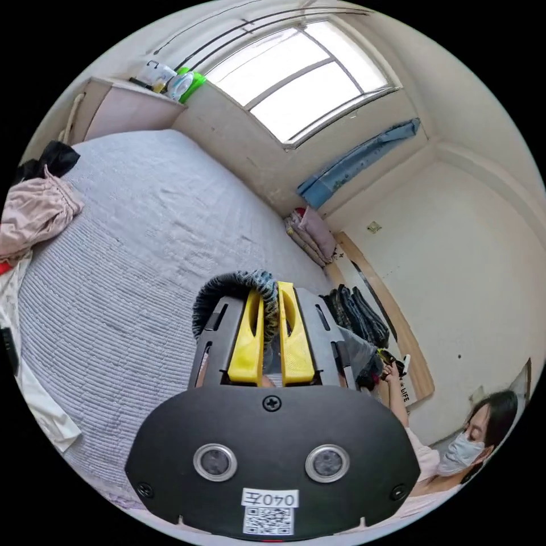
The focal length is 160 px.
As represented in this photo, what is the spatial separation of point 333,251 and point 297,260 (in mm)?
924

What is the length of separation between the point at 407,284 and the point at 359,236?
1.04 m

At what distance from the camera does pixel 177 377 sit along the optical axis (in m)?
0.31

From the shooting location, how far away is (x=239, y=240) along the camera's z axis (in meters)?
0.95

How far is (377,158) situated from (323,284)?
2.01 meters

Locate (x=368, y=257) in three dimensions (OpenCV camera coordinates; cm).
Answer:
(127.8, -28.7, 197.4)

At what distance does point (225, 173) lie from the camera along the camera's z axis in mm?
1540

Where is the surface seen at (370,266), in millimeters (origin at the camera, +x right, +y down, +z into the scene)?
(1261, -165, 1911)

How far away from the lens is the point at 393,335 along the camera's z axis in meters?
1.37

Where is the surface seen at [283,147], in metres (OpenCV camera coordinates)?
(0.102, -1.674, 1.645)

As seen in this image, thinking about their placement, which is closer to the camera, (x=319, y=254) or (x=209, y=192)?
(x=209, y=192)

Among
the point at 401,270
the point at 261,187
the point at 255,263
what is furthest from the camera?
the point at 261,187

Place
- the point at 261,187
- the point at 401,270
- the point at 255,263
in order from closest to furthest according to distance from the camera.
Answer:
the point at 255,263 → the point at 401,270 → the point at 261,187

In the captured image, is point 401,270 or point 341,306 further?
point 401,270

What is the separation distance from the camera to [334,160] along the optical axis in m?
1.78

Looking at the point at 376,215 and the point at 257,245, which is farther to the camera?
the point at 376,215

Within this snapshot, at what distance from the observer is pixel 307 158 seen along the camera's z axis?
176.2 cm

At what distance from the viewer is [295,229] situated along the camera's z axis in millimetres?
1945

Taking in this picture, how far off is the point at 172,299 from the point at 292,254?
1320mm

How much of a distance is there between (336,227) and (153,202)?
2.50 metres

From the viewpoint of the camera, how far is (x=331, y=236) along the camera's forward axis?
223.5cm

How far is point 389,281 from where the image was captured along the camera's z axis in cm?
165.7

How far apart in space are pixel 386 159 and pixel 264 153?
1.88 metres
